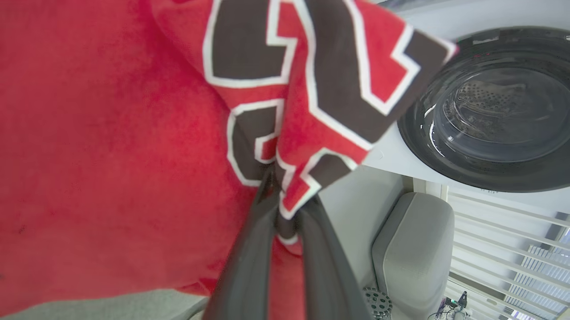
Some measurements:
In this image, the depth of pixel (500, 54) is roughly 36.2cm.
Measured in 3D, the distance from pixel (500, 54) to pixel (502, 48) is 1.0cm.
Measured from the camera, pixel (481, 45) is 39.1cm away.
